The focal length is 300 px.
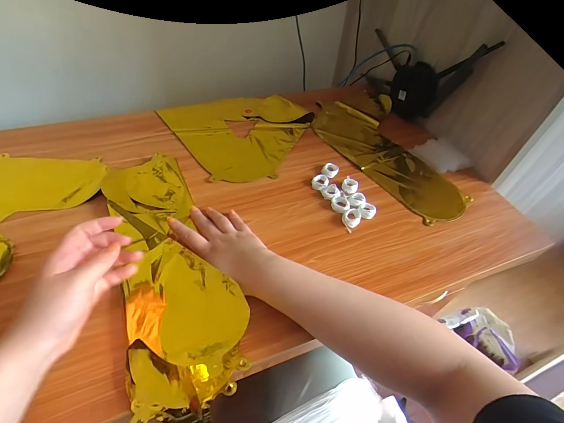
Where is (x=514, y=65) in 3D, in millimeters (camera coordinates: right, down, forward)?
(381, -240, 499)

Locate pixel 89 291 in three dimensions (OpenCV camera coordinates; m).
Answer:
(-0.191, 0.080, 0.302)

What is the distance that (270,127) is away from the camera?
641mm

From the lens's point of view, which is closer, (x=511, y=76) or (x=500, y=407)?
(x=500, y=407)

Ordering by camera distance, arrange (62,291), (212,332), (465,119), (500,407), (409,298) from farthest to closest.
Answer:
1. (465,119)
2. (409,298)
3. (212,332)
4. (62,291)
5. (500,407)

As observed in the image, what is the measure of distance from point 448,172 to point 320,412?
0.480 meters

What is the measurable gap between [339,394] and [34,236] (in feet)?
1.693

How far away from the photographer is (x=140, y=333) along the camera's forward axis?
34.1cm

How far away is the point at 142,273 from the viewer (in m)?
0.392

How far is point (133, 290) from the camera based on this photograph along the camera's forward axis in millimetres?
378

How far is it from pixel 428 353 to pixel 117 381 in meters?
0.325

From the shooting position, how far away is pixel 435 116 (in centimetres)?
63.2

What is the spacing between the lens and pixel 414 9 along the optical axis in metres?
0.633

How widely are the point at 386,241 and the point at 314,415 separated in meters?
0.289

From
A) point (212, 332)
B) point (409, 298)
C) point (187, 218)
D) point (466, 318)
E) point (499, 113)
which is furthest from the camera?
point (466, 318)

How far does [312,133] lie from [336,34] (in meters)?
0.436

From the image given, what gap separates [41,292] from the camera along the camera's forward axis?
0.909 feet

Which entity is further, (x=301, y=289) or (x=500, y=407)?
(x=301, y=289)

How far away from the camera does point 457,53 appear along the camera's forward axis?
57.1 centimetres

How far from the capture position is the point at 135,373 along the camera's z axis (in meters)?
0.325

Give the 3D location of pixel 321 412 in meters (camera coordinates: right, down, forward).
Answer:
(0.061, 0.309, 0.468)

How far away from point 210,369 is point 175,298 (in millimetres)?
100

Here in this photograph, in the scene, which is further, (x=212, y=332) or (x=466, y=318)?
(x=466, y=318)
